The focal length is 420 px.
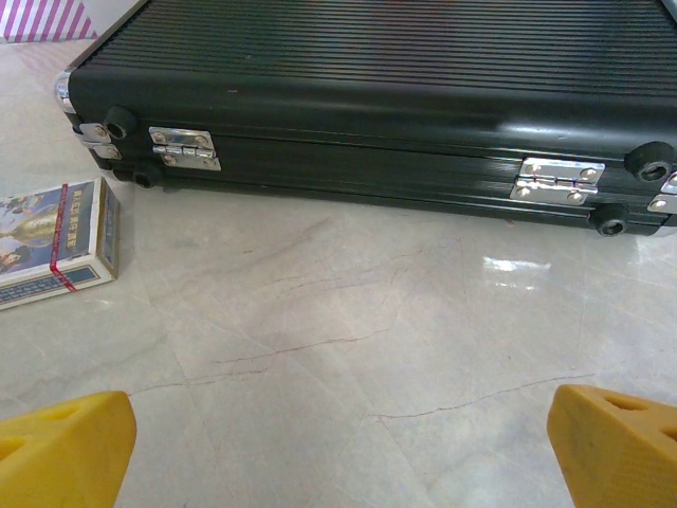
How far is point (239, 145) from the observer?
0.635 ft

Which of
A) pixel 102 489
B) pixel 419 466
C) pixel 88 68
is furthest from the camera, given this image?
pixel 88 68

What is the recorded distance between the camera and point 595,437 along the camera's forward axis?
0.256 ft

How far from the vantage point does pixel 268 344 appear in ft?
0.571

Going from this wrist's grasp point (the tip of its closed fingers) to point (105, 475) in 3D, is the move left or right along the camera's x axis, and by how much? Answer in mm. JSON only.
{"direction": "left", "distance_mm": 48}

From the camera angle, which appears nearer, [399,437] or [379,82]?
[399,437]

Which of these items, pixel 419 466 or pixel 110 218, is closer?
pixel 419 466

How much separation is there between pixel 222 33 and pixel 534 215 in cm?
17.9

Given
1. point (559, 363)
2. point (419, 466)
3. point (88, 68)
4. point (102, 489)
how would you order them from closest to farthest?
point (102, 489)
point (419, 466)
point (559, 363)
point (88, 68)

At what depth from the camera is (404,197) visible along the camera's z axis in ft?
0.670

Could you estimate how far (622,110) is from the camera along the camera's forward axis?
0.522ft

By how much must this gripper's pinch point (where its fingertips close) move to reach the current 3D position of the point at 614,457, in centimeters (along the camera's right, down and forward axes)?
(4.8, 0.1, -2.0)

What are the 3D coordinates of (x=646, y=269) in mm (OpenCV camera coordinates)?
(143, 6, 188)

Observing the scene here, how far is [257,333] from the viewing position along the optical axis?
177 mm

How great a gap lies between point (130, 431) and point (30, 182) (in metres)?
0.222

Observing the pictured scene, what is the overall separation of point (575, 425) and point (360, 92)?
0.142m

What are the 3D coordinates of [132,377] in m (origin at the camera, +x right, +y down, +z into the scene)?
(-0.081, 0.049, 0.167)

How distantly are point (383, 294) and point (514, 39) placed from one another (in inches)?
5.34

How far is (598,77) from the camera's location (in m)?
0.173

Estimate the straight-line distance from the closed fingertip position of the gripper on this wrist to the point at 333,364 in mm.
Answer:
75

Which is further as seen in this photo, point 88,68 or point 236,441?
point 88,68

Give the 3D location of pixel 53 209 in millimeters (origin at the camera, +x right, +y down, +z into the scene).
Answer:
(-139, -23, 205)

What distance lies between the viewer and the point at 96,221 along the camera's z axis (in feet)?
0.650

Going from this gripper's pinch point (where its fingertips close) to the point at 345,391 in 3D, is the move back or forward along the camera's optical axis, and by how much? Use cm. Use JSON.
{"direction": "forward", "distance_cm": 6.7}

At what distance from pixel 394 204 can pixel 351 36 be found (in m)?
0.085

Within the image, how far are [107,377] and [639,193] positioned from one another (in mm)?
234

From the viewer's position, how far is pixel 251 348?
0.173m
